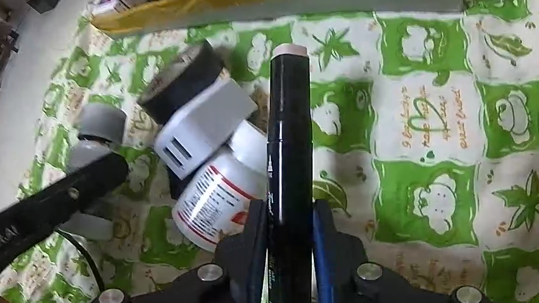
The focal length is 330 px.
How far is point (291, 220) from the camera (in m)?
0.109
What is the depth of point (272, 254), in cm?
10.8
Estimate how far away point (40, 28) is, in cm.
199.3
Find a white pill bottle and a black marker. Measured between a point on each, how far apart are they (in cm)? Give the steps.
White pill bottle: pixel (212, 205), depth: about 13.9 cm
Black marker: pixel (289, 129), depth: about 11.7 cm
Gap across the image: about 4.8 cm
Depth gap = 13.9 - 11.7 = 2.2 cm
Distance = sqrt(gap across the image^2 + depth gap^2) = sqrt(4.8^2 + 2.2^2) = 5.3 cm
